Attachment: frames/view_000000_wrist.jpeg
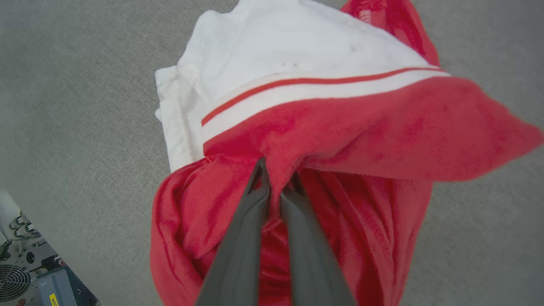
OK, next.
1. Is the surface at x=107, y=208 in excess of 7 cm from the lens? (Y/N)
Y
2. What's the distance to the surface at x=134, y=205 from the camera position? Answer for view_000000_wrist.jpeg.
~16 cm
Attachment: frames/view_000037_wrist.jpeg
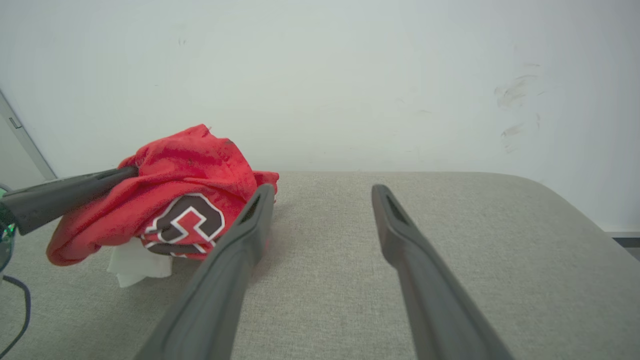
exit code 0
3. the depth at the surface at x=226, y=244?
~8 cm
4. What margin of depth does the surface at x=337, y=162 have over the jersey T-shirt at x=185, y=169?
~42 cm
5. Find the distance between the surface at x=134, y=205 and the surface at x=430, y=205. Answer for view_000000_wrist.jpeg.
~21 cm
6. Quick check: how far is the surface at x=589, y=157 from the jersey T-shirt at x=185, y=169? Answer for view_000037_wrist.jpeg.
~82 cm
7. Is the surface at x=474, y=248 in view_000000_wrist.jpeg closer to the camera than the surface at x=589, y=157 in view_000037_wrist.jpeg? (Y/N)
Y
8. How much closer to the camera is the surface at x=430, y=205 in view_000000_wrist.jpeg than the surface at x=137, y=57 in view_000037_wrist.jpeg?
44 cm
